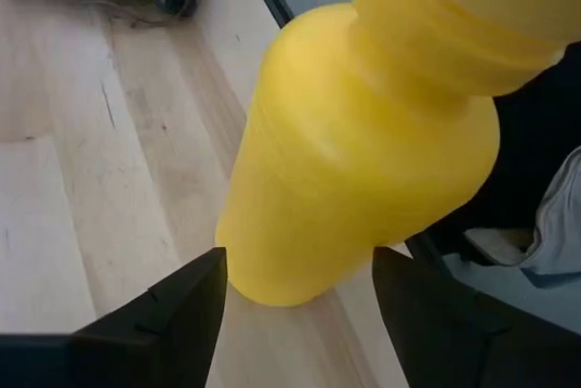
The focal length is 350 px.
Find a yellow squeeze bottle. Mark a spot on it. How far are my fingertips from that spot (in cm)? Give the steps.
Where the fingertips would meet: pixel (303, 259), depth ≈ 11.0 cm
Yellow squeeze bottle: pixel (370, 142), depth ≈ 7.9 cm
Forward = object depth - fingertip depth = 7.9 - 11.0 = -3.1 cm
Right of the fingertips ≈ 1.2 cm
Down from the fingertips ≈ -3.2 cm
Total distance = √(forward² + right² + down²) = √((-3.1)² + 1.2² + (-3.2)²) = 4.6 cm
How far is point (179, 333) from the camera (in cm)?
6.4
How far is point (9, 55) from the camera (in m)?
0.22
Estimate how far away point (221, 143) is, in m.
0.23
